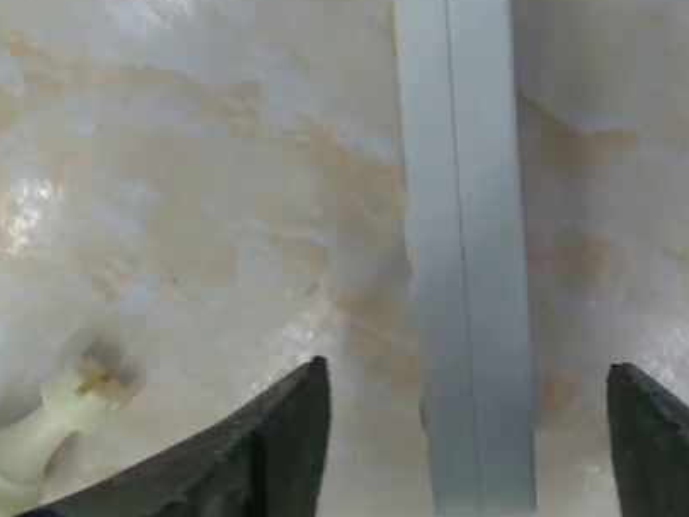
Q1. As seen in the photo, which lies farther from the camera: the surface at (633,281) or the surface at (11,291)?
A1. the surface at (11,291)

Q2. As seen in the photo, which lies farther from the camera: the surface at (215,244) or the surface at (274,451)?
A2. the surface at (215,244)

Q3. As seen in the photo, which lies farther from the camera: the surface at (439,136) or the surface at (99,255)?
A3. the surface at (99,255)

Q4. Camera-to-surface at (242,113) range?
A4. about 6.5 in

